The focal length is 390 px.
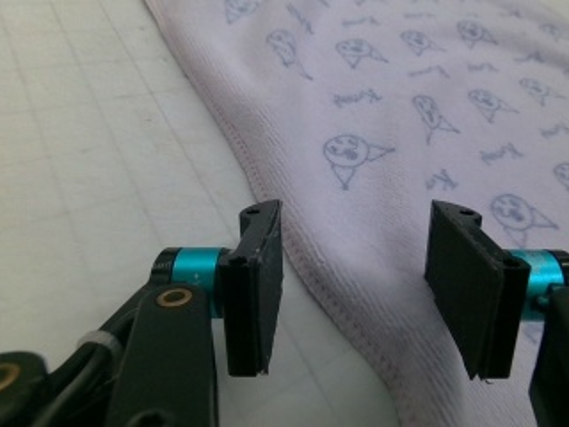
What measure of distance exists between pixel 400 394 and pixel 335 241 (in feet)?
0.14

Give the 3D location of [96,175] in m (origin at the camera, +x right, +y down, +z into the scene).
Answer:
(-0.059, -0.012, 0.127)

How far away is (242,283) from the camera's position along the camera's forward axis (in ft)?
0.24

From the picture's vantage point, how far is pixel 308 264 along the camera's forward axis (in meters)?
0.10

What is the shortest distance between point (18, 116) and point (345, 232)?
115 millimetres

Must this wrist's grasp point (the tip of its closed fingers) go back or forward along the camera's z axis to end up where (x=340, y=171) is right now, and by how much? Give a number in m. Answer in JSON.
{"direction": "forward", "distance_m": 0.032}

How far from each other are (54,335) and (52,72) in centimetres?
10.5

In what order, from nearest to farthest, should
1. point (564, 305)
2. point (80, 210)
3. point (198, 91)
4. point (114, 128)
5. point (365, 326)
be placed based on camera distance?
point (564, 305) < point (365, 326) < point (80, 210) < point (114, 128) < point (198, 91)

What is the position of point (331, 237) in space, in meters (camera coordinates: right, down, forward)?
(0.013, 0.007, 0.108)

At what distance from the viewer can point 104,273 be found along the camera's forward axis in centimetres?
10.7

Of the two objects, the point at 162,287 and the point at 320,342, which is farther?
the point at 320,342

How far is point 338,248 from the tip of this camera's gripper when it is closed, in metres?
0.009

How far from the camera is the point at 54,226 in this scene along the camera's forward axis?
0.11 metres

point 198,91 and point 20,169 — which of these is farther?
point 198,91

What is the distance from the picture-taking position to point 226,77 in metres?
0.16

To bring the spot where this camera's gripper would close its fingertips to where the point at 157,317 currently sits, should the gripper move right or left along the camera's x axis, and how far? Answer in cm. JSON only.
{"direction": "left", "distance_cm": 4.0}

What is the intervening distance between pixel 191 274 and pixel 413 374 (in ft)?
0.17

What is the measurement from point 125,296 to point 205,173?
0.162ft

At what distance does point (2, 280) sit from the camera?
10.2cm

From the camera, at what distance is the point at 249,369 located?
7.5 centimetres

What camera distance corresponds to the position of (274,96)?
0.17 metres

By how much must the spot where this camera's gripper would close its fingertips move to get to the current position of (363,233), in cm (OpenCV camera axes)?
(0.5, -0.1, 0.5)

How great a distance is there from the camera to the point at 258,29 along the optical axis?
19.7 cm

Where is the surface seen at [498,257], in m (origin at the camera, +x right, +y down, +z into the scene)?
(0.042, 0.009, 0.072)

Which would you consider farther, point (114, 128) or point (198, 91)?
point (198, 91)

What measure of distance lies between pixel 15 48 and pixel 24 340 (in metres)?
0.12

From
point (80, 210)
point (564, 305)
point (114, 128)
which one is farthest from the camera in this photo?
point (114, 128)
